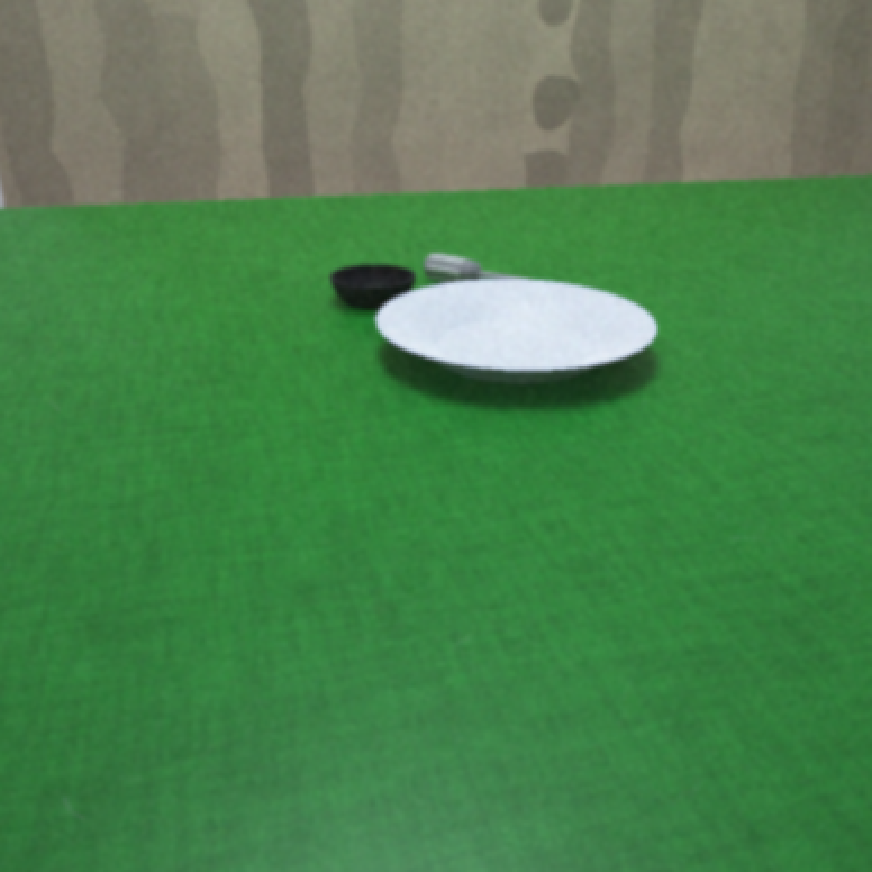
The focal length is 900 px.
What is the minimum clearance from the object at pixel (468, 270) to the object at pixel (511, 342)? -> Approximately 2 cm
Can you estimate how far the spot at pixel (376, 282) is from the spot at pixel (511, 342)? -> Approximately 13 cm
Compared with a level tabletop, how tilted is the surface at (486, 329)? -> Approximately 2 degrees
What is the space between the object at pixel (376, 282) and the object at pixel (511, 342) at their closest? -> Approximately 2 cm
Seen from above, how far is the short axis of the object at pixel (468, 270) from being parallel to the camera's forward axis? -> Approximately 33 degrees
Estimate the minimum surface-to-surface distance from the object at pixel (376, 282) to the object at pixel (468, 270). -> Approximately 3 cm
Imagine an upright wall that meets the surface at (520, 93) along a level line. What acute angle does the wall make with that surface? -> Approximately 0 degrees
